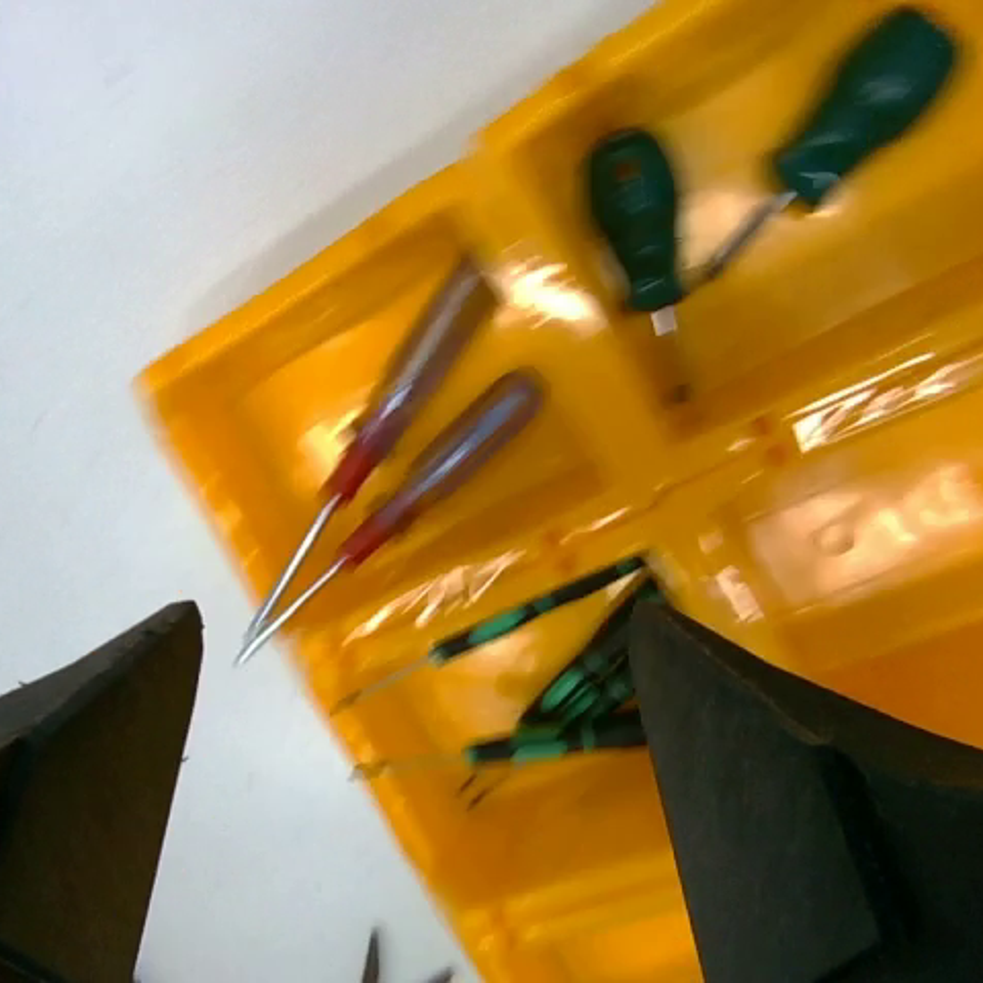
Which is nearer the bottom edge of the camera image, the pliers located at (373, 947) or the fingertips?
the pliers located at (373, 947)

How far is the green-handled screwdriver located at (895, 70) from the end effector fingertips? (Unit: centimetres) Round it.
about 23 cm

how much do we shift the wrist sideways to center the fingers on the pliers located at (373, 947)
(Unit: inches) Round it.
left 1 in

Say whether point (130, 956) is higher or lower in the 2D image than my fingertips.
lower

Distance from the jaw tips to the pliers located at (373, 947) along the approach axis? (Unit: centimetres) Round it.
about 2 cm

